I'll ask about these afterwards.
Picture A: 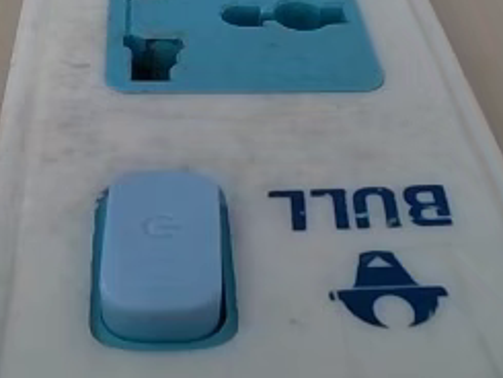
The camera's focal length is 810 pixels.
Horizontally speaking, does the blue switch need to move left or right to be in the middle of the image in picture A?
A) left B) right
B) right

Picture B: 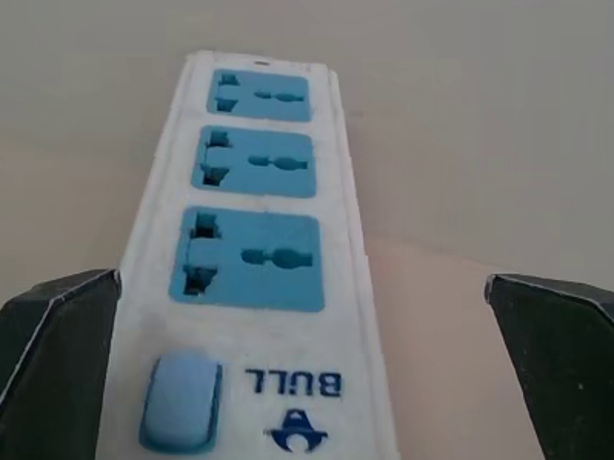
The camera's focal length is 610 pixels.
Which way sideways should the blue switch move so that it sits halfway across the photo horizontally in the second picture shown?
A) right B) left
A) right

